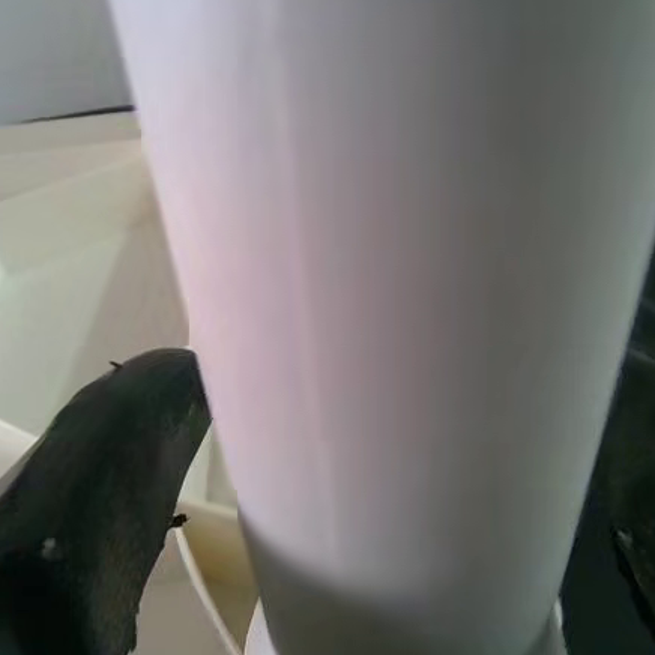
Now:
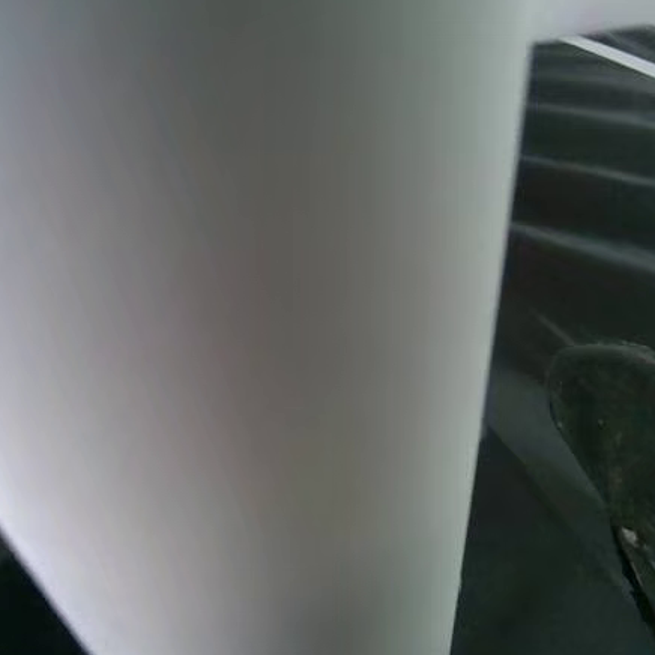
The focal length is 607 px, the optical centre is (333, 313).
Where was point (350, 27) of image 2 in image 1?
out of view
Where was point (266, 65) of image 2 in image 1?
out of view
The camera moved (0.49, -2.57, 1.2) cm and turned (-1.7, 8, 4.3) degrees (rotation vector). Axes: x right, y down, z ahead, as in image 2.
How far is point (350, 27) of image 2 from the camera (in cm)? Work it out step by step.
In image 1: out of view, so can't triangulate
Depth by eye ≈ 7.7 cm
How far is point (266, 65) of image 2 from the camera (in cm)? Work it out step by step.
In image 1: out of view, so can't triangulate
Depth by eye ≈ 7.3 cm
